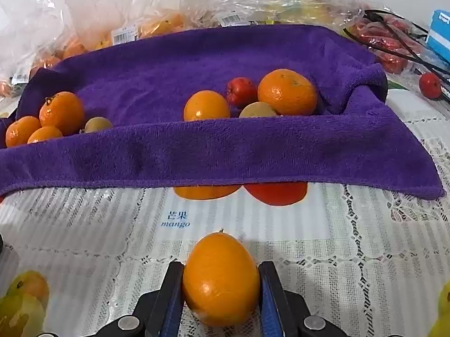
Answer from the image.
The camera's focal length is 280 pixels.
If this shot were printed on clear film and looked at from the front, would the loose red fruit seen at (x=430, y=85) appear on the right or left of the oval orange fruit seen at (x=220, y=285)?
right
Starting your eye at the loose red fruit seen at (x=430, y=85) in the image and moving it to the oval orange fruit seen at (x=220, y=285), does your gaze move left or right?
left
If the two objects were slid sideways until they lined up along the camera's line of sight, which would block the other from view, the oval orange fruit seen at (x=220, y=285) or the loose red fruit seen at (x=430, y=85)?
the oval orange fruit
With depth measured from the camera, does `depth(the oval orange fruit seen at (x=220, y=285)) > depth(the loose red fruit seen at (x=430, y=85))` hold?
no
